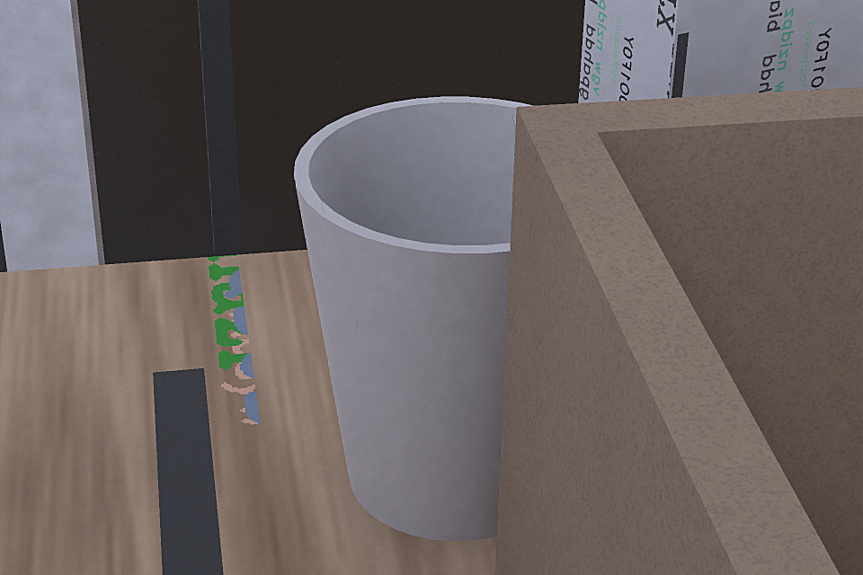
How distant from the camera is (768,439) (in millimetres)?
311

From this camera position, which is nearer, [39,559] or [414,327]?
[414,327]

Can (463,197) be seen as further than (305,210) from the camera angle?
Yes

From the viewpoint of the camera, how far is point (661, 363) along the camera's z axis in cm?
21.3

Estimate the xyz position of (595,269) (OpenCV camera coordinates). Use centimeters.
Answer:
(2.3, -0.3, 23.3)

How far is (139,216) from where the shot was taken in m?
2.151

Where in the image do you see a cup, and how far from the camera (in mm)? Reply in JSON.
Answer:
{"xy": [415, 302], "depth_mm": 322}

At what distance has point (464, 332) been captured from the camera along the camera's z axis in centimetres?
32.6

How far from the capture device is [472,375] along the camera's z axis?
333 millimetres

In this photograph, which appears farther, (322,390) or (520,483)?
(322,390)

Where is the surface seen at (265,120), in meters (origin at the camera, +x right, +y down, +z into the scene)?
(-0.243, -0.244, 2.396)

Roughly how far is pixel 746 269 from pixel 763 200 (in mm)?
14

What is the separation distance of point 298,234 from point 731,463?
1.933 metres

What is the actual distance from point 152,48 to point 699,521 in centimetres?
250.3

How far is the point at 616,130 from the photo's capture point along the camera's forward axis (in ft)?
0.887

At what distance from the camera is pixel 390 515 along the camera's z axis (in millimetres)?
366

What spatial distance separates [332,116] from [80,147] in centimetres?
73.3

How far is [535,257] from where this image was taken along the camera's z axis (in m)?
0.271
